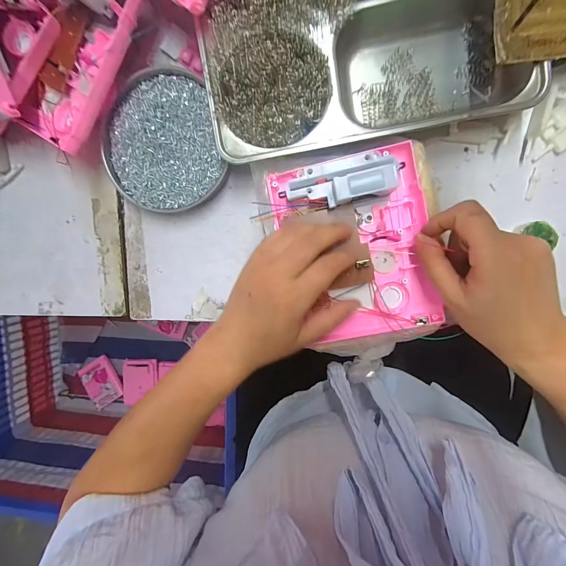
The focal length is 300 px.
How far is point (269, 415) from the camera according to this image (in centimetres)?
39.1

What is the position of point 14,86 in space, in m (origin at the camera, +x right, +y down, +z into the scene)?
(-0.253, -0.185, 0.283)

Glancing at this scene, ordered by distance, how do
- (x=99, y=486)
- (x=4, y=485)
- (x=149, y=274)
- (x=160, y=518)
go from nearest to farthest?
1. (x=160, y=518)
2. (x=99, y=486)
3. (x=149, y=274)
4. (x=4, y=485)

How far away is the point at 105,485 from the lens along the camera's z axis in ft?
0.91

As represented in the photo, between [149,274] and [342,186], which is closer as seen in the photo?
[342,186]

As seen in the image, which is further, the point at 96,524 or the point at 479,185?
the point at 479,185

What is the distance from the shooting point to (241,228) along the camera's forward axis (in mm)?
329

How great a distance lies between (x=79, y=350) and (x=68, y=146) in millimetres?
1090

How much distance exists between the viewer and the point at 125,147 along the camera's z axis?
0.994 feet

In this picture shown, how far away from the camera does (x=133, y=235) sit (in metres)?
0.34

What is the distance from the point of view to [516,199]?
11.49 inches

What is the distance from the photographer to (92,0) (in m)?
0.25

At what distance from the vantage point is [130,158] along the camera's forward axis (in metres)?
0.31

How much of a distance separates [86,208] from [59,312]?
127mm

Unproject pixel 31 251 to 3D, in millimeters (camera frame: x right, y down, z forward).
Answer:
(-292, -37, 349)

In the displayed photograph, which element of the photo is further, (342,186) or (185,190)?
(185,190)

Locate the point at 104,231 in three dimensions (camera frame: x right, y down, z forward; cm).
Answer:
(-20.1, -5.8, 33.8)

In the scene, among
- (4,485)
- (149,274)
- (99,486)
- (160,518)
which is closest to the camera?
(160,518)

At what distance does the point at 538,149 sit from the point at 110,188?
0.43 m

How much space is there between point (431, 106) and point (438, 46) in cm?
5.4

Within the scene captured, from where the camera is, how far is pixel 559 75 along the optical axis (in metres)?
0.27

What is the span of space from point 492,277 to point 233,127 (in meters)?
0.24

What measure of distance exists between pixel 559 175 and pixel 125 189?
16.81 inches
